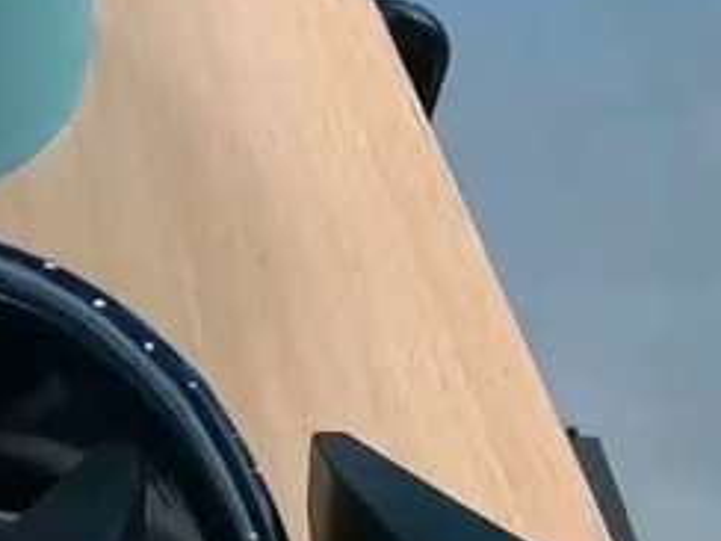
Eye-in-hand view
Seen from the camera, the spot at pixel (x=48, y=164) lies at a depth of 21.4 centimetres.
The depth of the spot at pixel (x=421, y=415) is 20.0 centimetres.
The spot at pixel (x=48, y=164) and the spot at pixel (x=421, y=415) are 10.1 centimetres apart.
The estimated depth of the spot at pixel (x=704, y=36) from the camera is 164.9 centimetres.
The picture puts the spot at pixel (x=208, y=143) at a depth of 22.5 centimetres.
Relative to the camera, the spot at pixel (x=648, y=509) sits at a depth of 123.9 centimetres.
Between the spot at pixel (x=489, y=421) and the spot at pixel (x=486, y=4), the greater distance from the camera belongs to the spot at pixel (x=486, y=4).
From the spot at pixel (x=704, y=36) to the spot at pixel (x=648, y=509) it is 79.0 centimetres.
